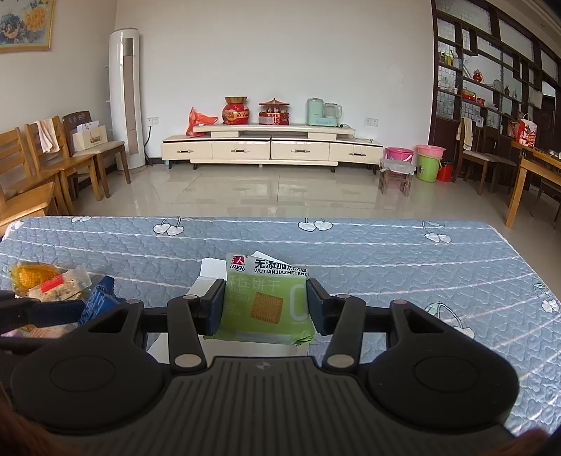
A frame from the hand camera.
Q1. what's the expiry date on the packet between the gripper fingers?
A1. Can't tell, no expiry date is readable in this photo.

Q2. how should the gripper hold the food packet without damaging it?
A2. Light squeeze on the sides, don't crush it

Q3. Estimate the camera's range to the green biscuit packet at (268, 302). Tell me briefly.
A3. 0.12 m or so.

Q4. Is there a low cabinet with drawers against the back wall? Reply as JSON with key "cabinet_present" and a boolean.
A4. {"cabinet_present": true}

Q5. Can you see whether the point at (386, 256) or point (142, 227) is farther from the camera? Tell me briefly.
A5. Point (142, 227), I'd say.

